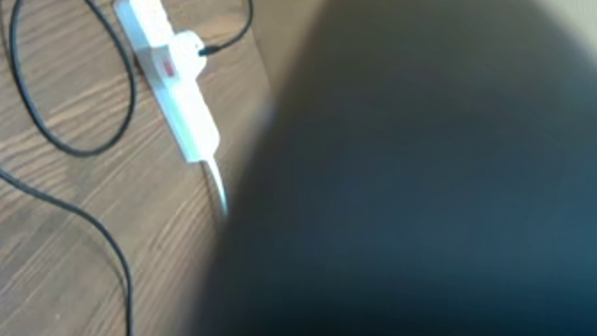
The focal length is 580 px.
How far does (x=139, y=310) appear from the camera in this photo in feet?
1.907

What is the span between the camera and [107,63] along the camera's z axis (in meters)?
0.603

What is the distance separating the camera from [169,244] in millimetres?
648

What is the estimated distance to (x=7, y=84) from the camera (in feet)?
1.577

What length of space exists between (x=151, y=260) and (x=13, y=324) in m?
0.176

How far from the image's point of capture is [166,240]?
2.108 feet

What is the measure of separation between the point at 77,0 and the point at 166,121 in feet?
0.543

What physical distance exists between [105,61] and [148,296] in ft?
0.784

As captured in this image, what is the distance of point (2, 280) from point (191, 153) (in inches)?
11.79

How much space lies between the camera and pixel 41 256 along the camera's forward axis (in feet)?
1.582

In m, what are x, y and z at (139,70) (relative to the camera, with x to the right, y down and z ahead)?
(-0.173, -0.108, 0.654)

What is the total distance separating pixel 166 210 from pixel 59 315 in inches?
7.24

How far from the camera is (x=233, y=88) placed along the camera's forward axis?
87.3 cm

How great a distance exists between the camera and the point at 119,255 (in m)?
0.568

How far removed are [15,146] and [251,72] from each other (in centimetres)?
51.4

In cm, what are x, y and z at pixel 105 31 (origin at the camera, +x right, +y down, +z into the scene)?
(-19.7, -14.2, 61.2)

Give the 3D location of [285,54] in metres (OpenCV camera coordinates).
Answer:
(-0.021, -0.198, 1.004)

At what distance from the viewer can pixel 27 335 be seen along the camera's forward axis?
0.457 meters
